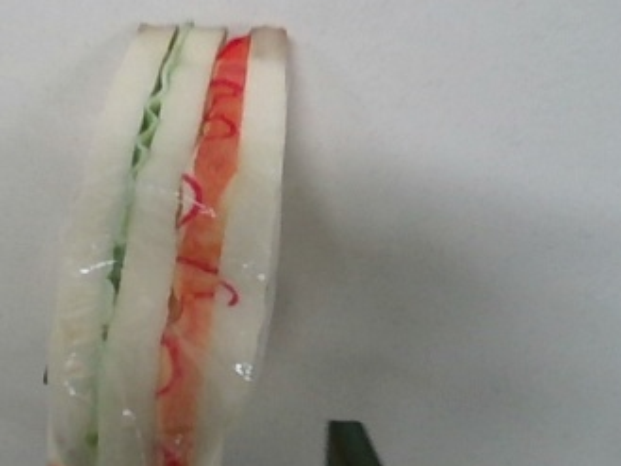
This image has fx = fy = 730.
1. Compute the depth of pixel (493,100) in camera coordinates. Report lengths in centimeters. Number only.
22.8
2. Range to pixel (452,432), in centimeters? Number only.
25.9
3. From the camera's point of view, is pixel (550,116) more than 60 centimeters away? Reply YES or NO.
NO
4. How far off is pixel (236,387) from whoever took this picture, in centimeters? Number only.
16.1
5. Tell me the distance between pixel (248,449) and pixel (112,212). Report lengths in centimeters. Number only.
12.4
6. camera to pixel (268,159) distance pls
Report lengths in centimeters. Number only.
18.2
